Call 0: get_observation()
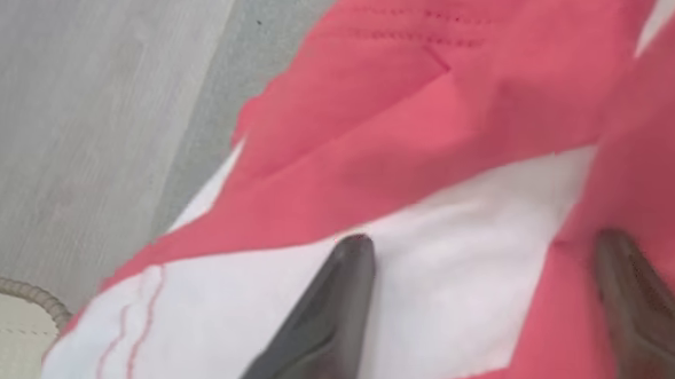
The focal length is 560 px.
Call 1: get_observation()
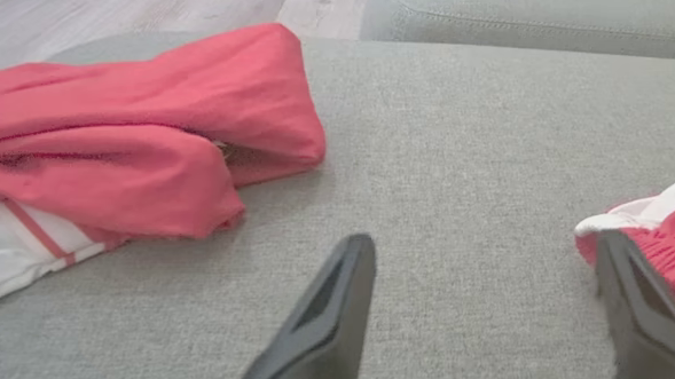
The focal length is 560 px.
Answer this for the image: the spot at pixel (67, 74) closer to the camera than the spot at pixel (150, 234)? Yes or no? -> no
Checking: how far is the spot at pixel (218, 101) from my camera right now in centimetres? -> 26.2 cm
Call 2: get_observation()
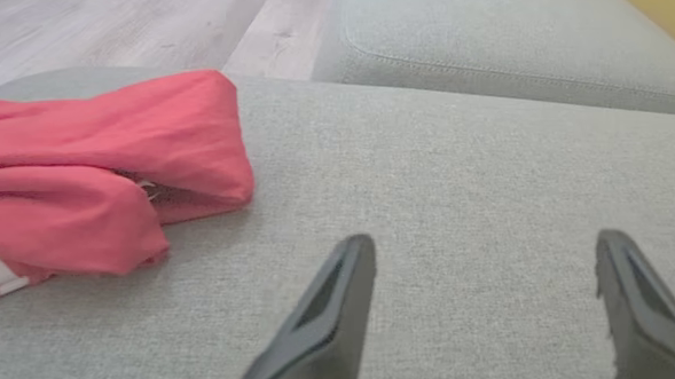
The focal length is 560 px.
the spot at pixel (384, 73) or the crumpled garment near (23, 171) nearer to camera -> the crumpled garment near (23, 171)
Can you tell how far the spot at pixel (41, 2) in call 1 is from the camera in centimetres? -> 144.7 cm
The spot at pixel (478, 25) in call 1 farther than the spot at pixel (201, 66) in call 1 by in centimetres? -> 32.0 cm
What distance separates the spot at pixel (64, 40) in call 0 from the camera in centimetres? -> 73.2 cm
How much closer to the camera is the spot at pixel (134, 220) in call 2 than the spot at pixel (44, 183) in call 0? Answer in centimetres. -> 38.9 cm
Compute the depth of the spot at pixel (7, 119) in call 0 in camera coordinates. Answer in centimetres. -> 70.8 cm
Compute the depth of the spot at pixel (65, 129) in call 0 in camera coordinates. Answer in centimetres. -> 70.4 cm
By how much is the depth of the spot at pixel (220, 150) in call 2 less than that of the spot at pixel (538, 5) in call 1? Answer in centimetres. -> 30.0 cm
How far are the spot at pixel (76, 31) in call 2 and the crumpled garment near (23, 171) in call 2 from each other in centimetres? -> 133.7 cm
